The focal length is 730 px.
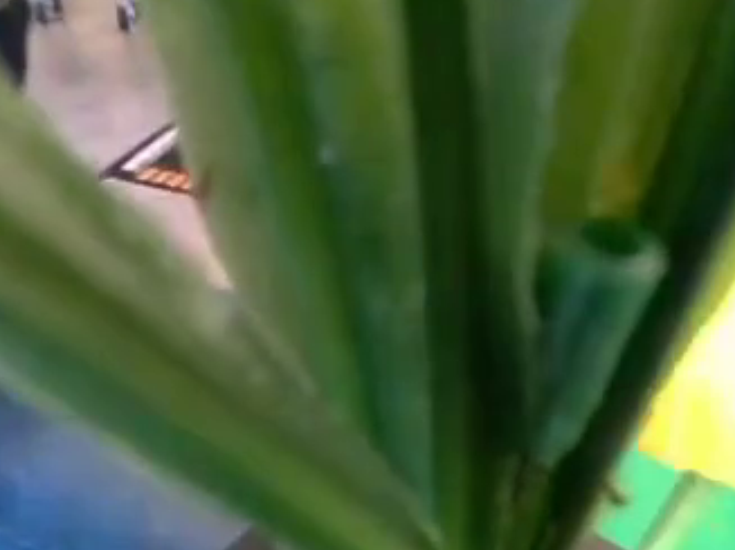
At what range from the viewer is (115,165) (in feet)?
8.465

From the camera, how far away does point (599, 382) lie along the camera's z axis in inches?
2.75

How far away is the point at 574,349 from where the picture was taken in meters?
0.069

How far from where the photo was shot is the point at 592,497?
0.236ft

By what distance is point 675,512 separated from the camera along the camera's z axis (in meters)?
0.442

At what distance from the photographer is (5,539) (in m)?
0.654

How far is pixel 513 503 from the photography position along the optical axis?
69mm

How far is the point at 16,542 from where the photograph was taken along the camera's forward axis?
655 mm

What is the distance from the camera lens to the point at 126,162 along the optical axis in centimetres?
260.7
